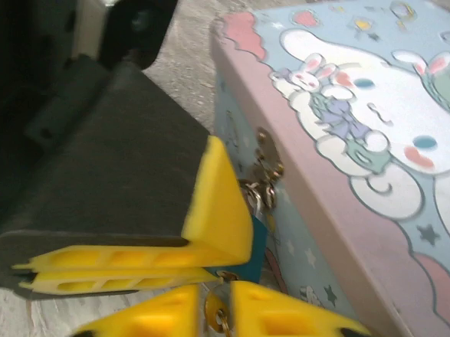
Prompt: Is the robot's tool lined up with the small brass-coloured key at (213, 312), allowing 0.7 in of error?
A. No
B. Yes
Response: A.

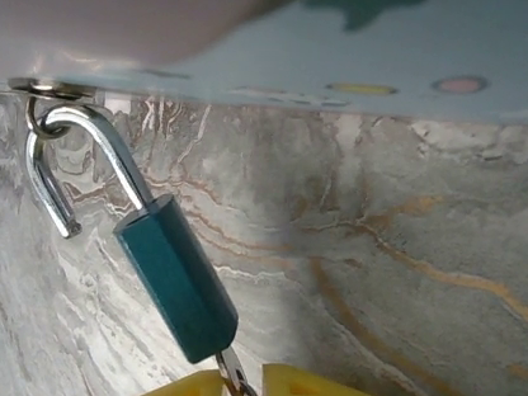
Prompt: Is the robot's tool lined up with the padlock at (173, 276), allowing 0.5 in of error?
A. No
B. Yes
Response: A.

